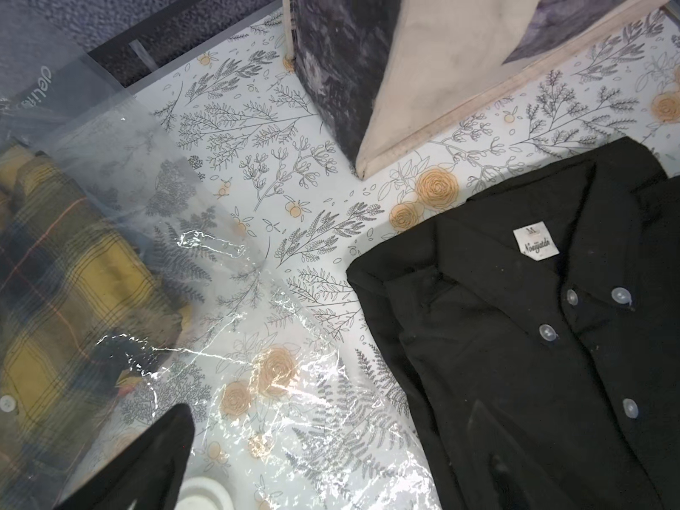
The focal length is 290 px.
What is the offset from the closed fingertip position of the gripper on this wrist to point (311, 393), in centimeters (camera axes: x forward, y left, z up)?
(14.9, 2.0, -6.1)

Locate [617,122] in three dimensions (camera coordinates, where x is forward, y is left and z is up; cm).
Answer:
(27.5, -25.4, 11.4)

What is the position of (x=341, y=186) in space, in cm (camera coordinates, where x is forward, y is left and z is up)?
(27.7, 0.0, 6.2)

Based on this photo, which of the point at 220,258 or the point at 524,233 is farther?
the point at 220,258

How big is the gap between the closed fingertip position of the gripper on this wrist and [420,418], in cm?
16.2

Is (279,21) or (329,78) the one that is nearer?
(329,78)

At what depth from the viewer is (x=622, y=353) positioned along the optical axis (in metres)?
0.211

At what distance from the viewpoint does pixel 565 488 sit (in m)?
0.064

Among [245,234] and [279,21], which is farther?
[279,21]

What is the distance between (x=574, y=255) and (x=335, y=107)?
0.226 meters

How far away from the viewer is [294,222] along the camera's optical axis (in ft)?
0.896

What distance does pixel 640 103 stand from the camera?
0.907 ft

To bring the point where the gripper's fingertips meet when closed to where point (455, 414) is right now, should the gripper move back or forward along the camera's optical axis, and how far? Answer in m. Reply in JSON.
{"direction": "forward", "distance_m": 0.121}

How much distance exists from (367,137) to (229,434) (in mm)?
262

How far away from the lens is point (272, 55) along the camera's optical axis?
31.0 cm

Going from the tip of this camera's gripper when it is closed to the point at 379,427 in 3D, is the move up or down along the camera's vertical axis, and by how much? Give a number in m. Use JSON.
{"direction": "down", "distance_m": 0.083}

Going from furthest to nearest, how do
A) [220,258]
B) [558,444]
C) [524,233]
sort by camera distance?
1. [220,258]
2. [524,233]
3. [558,444]

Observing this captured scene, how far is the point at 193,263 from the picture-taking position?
10.68 inches

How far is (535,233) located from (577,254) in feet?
0.101

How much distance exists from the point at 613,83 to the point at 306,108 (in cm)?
29.3

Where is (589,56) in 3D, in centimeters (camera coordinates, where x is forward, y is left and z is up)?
(28.8, -24.1, 18.1)

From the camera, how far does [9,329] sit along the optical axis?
8.51 inches

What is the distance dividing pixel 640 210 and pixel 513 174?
0.313 ft

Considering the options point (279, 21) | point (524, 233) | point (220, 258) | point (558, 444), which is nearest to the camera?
point (558, 444)

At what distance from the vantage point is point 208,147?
11.56 inches

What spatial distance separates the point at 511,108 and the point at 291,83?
22.1 cm

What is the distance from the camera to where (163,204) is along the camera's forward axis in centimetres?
28.5
